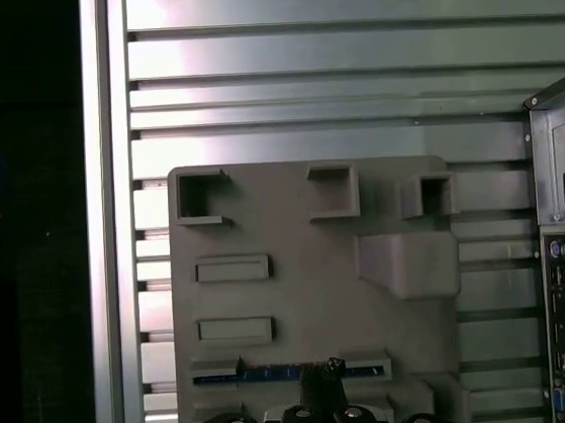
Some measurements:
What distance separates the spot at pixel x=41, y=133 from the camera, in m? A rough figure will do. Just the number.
1.16
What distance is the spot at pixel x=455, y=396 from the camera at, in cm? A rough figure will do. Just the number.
27
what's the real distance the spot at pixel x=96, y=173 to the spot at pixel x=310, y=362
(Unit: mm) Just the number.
223
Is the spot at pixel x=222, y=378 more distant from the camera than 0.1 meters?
Yes
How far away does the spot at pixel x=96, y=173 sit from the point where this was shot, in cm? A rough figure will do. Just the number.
32
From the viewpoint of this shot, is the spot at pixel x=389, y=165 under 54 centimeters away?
Yes
